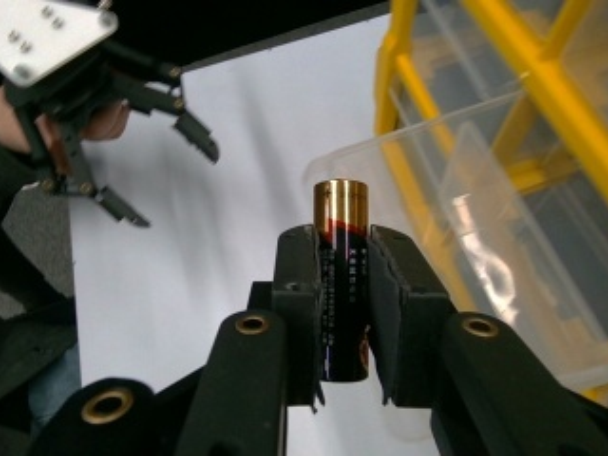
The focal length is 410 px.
Which is closest to the camera between the point at column 10, row 337 and the point at column 584, row 247? the point at column 584, row 247
Can you tell how far the battery at pixel column 341, row 276 is from the camera? (in cm) 9.2 centimeters
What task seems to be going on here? A gripper is picking up or placing a battery near a clear plastic bin.
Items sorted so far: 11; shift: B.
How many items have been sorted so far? 11 items have been sorted so far.
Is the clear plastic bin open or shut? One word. Open
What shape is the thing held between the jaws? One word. Cylindrical
